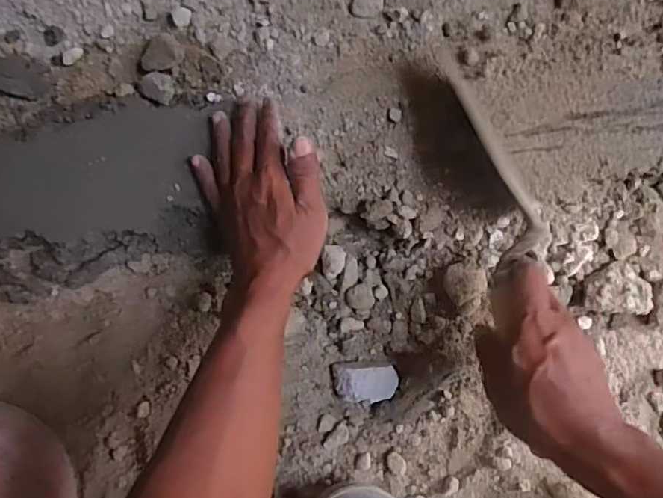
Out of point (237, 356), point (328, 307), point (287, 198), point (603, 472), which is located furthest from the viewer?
point (328, 307)

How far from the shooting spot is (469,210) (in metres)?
0.453

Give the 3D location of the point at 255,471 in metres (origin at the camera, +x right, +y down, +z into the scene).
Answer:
(-0.048, 0.140, 0.341)

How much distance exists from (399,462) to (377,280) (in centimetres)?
16.4

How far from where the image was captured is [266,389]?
1.230 ft

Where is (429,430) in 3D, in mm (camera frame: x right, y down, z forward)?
(89, 164, 489)

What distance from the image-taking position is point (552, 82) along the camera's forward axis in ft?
1.523

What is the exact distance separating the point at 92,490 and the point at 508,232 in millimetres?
447

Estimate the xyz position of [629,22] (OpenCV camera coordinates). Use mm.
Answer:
(250, -189, 472)

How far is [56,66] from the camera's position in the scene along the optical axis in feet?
1.685

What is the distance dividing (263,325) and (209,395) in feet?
0.207

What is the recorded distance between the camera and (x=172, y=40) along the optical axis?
49.4 centimetres

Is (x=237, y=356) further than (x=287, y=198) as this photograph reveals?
No

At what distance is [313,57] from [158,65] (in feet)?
0.447

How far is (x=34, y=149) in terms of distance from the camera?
19.86 inches

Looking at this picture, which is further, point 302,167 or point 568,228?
point 568,228

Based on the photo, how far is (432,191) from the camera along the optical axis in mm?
459

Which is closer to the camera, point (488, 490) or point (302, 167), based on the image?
point (302, 167)

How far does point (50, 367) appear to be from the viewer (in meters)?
0.522

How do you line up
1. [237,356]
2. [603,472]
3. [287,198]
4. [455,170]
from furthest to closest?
[455,170], [287,198], [237,356], [603,472]

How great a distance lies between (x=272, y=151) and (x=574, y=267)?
268mm

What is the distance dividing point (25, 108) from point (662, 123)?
55.4 cm

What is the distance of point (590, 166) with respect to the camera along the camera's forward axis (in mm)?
455
